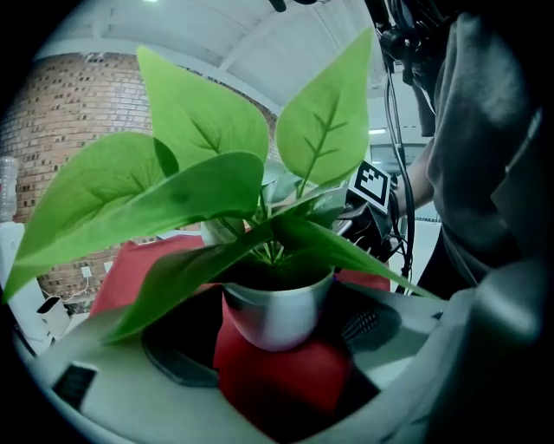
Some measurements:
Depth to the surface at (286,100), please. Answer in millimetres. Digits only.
2473
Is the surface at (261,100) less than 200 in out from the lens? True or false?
True.
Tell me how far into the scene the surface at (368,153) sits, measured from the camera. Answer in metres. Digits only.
3.865
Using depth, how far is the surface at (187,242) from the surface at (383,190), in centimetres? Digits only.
58.0
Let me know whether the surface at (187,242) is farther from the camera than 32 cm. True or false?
True.
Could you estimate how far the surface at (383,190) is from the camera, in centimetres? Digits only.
18.6
